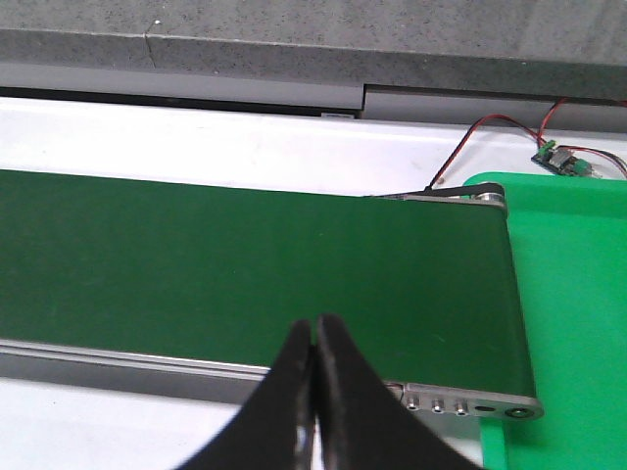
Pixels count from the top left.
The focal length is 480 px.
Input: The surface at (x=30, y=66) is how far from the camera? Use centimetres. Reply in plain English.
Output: The surface at (x=30, y=66) is at a depth of 55.1cm.
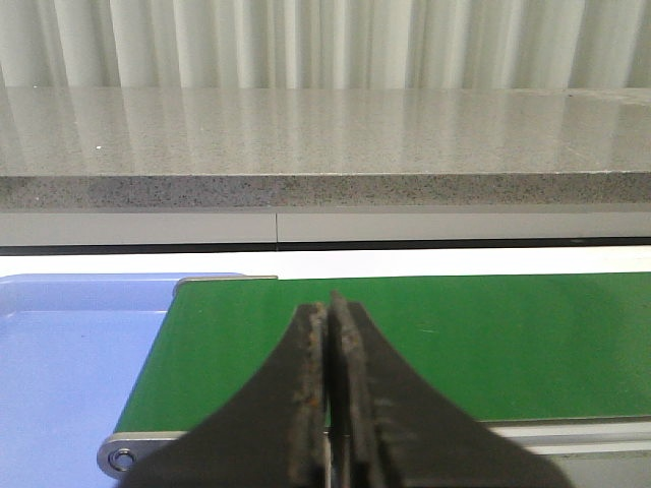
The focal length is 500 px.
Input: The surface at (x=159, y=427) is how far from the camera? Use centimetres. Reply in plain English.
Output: The surface at (x=159, y=427) is at a depth of 25.6cm.
